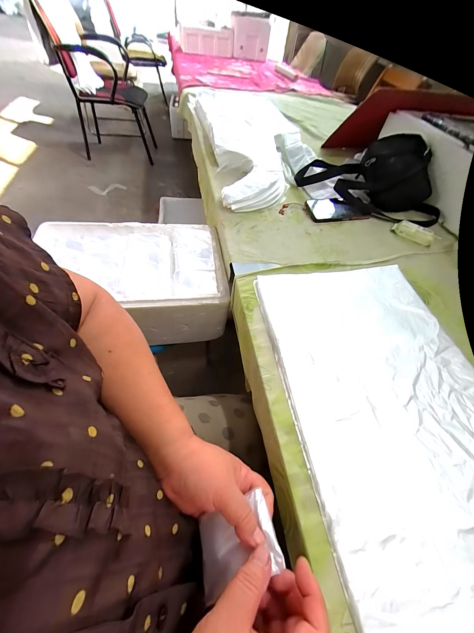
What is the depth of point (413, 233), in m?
0.581
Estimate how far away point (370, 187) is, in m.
0.596
